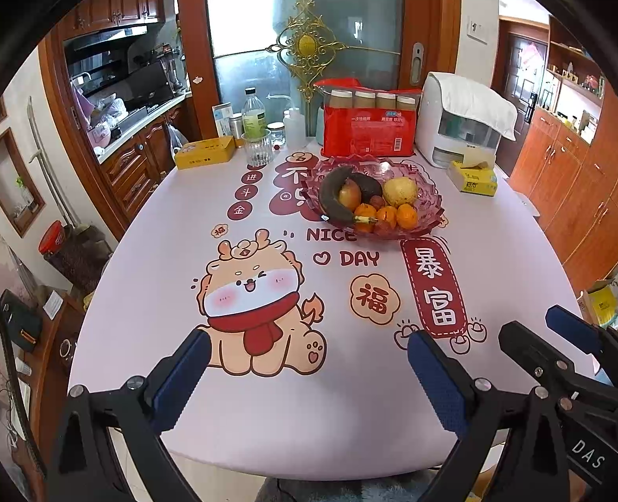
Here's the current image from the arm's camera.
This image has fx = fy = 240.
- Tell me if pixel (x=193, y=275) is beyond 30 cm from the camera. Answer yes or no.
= Yes.
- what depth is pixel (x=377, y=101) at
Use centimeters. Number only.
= 55.7
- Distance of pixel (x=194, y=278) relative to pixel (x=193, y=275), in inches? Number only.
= 0.3
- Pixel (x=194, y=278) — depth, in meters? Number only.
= 0.392
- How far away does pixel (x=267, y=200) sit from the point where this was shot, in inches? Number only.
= 20.7
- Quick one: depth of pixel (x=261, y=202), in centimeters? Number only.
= 52.2
